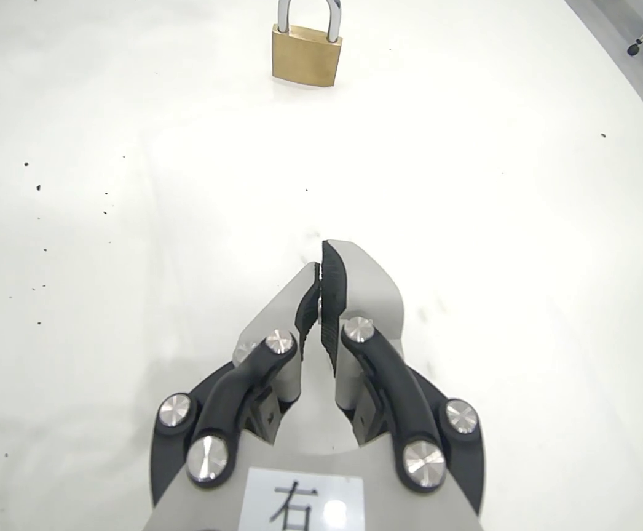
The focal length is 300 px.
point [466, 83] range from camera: 0.224 meters.
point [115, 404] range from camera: 0.125 meters.
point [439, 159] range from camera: 0.192 meters.
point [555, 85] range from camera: 0.241 meters.
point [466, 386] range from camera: 0.148 meters.
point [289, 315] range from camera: 0.099 meters.
